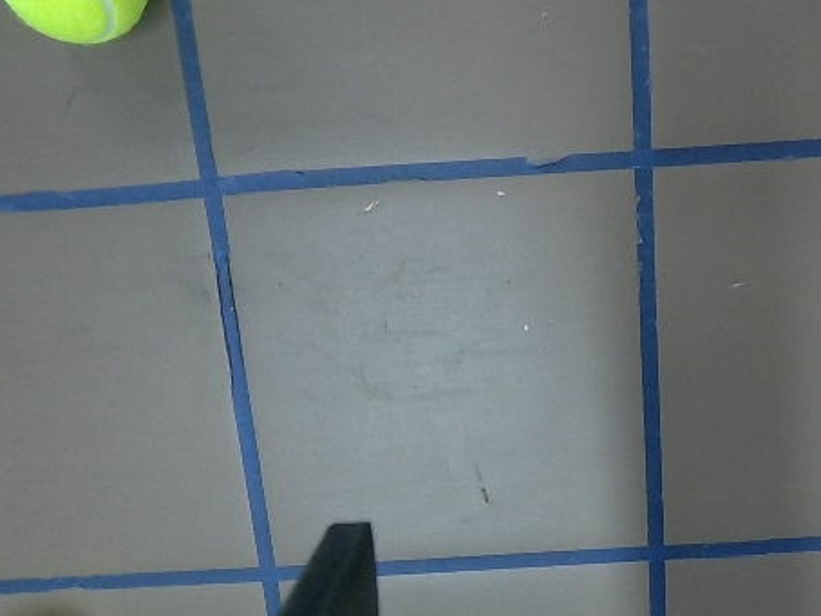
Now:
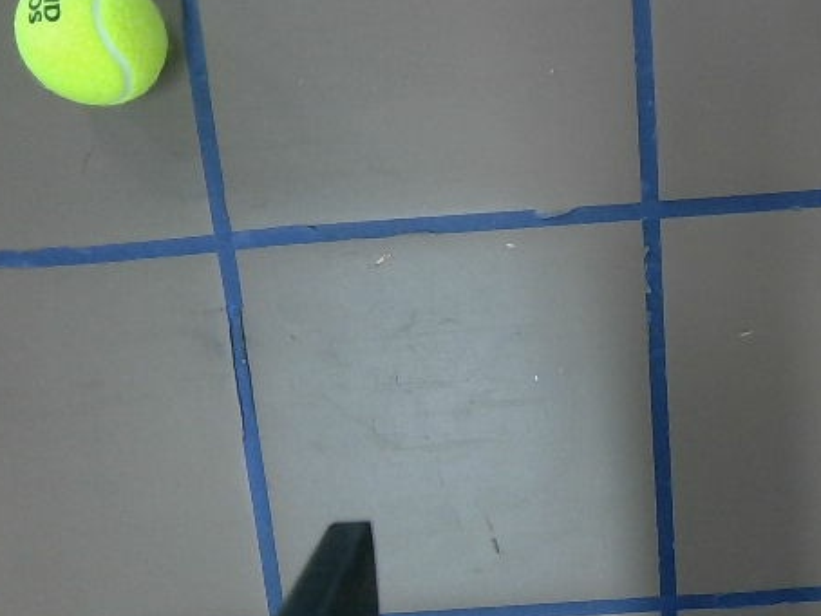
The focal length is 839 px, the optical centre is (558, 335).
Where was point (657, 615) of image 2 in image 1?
[644, 564]
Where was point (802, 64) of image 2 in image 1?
[798, 10]
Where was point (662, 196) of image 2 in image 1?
[655, 144]
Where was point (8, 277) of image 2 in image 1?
out of view
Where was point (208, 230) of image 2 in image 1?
[194, 175]
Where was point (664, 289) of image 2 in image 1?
[655, 240]
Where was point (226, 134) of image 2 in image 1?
[212, 76]
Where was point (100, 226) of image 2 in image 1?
[84, 170]
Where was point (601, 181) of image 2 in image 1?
[593, 128]
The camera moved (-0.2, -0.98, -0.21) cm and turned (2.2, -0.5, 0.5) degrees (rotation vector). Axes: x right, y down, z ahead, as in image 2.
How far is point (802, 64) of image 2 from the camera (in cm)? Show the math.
Same point in image 1: (798, 10)
Lens distortion: small
Corrected for the turn = (798, 10) rotated by (-2.2, 0.5, -0.5) degrees = (800, 44)
Parallax in y = 44 - 64 = -20 px
Pixels from centre = 44 - 335 = -291 px
Depth = (focal length · move down - pixels from centre · move ahead) / parallax = (839 · (-0.98) - (-291) · (-0.21)) / (-20) = (-822.22 - 61.11) / (-20) = -883.33 / (-20) = 44.2 cm
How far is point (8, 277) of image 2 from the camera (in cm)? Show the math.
Same point in image 1: out of view, so can't triangulate
Estimated depth ≈ 47.3 cm
